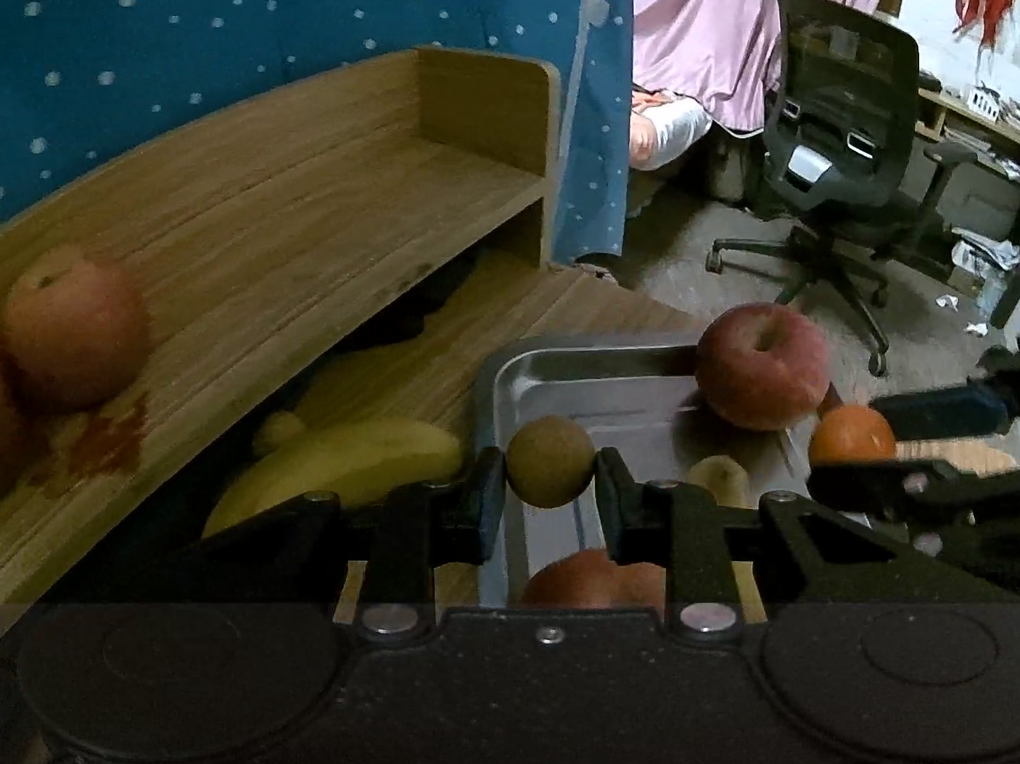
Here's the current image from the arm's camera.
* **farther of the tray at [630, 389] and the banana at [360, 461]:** tray
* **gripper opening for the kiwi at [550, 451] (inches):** 0.9
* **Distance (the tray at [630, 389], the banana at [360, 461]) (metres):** 0.144
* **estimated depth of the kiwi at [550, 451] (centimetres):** 14.0
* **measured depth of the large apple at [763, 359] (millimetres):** 236
